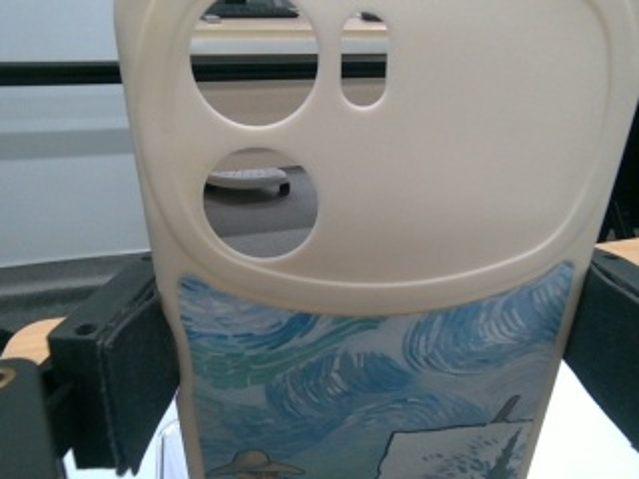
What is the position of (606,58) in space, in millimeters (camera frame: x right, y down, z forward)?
(40, -25, 59)

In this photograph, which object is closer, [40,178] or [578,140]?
[578,140]

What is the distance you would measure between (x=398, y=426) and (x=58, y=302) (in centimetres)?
147.3

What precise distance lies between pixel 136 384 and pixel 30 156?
53.29 inches

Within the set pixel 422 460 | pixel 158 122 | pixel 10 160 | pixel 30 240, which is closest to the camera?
pixel 158 122

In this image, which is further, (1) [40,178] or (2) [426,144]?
(1) [40,178]

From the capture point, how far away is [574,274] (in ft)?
0.238

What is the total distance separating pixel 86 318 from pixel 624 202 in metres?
1.641

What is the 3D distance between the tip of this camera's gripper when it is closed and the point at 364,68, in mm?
947

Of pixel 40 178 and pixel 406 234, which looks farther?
pixel 40 178

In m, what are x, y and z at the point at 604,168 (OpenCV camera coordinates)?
(0.044, -0.011, 0.065)

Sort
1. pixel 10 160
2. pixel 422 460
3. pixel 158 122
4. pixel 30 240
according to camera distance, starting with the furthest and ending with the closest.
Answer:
pixel 30 240 → pixel 10 160 → pixel 422 460 → pixel 158 122

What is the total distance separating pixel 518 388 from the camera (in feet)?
0.261

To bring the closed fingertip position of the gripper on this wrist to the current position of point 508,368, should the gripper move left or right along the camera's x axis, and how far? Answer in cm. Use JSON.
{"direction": "right", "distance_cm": 2.2}

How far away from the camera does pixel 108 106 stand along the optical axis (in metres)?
1.165

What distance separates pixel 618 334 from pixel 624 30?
4.7 centimetres

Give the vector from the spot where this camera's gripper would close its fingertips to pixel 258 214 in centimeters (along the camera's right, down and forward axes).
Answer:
(-25.8, -10.8, 165.5)

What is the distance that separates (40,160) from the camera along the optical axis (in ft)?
3.874

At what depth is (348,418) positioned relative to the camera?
0.078 meters

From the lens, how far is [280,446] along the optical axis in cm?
7.9

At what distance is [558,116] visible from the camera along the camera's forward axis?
6.2cm

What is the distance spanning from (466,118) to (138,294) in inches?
2.30

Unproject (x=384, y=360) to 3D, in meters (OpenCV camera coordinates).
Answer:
(0.011, 0.021, 0.074)

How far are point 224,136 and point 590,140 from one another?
5.4cm

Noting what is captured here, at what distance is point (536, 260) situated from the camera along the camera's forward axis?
7.0cm

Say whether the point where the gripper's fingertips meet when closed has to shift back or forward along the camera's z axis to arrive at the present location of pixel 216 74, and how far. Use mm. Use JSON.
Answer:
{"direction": "forward", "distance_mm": 802}

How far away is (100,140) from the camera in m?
1.200
